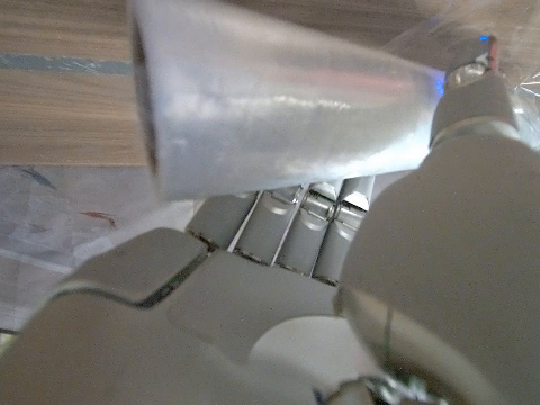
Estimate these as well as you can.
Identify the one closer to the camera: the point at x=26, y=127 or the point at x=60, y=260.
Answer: point at x=26, y=127
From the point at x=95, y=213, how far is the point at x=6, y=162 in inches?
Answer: 5.6
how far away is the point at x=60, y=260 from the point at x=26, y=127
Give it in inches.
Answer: 8.0
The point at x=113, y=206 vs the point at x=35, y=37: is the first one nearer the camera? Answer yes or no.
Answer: no
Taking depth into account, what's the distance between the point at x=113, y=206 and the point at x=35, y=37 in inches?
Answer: 11.7
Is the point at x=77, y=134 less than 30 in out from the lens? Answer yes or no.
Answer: yes
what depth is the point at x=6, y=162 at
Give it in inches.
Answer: 18.0
